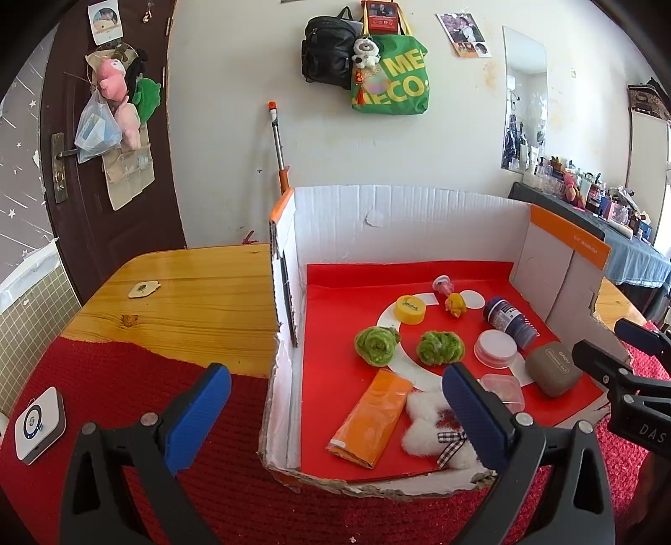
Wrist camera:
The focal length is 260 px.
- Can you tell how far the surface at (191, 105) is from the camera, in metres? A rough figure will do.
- 0.88 metres
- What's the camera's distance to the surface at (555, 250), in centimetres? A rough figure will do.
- 20 centimetres
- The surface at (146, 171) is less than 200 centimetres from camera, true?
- yes
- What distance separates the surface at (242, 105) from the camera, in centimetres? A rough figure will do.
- 91 centimetres
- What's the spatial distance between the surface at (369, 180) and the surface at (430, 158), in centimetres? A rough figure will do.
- 32 centimetres
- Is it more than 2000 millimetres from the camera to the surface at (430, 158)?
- no
